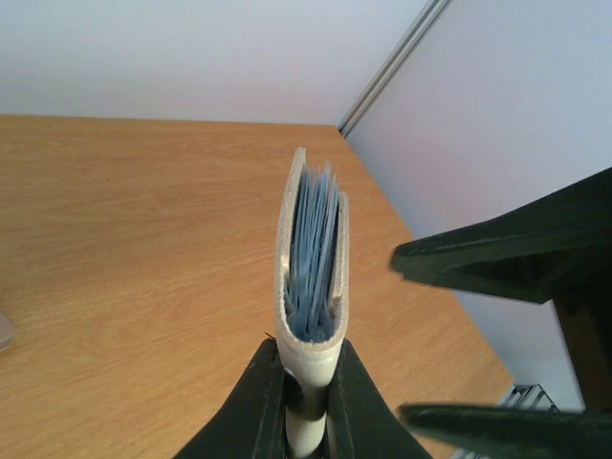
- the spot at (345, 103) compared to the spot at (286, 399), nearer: the spot at (286, 399)
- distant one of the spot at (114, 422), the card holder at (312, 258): the spot at (114, 422)
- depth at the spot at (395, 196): 908 mm
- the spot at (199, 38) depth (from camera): 578 mm
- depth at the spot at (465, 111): 760 mm
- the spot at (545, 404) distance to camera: 721 mm
